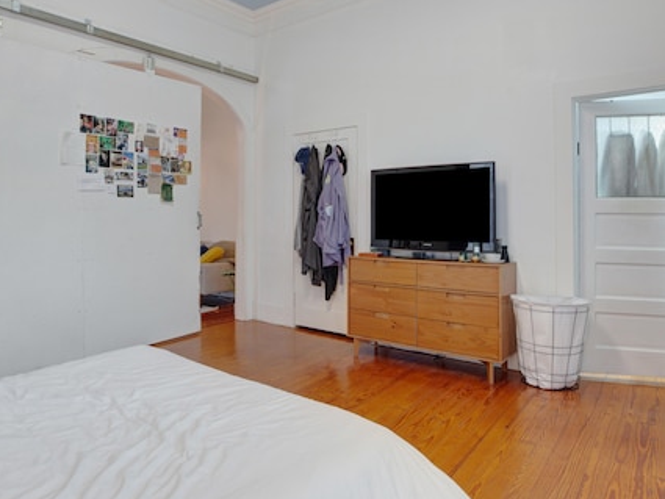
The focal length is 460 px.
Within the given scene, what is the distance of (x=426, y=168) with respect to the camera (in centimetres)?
343

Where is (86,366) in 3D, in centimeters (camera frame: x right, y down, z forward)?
(-92, 44, 175)

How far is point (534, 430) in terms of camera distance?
240 cm

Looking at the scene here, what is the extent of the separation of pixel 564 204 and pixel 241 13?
3.58 meters

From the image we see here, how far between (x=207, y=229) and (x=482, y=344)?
5.29m

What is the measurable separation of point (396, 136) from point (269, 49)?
1838 millimetres

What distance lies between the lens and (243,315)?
4.89m

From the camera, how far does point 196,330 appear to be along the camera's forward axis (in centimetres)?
427

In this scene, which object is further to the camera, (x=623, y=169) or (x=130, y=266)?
(x=130, y=266)

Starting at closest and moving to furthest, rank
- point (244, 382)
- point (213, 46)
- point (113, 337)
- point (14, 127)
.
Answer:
point (244, 382), point (14, 127), point (113, 337), point (213, 46)

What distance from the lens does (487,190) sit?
10.4 ft

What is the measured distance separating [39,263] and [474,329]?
9.83 feet

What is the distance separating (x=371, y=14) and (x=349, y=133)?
3.43 feet

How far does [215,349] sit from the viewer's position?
380 cm

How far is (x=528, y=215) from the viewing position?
10.6 ft

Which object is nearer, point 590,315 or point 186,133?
point 590,315

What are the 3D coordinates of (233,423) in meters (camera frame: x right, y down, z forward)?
(-0.27, 0.48, 1.30)

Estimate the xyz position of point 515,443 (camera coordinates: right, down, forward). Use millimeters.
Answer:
(884, 929, 2270)

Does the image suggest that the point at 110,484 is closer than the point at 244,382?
Yes

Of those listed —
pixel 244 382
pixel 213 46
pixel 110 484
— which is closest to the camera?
pixel 110 484

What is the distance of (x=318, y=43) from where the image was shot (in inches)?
168

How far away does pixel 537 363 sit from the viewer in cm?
297

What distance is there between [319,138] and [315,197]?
58 centimetres
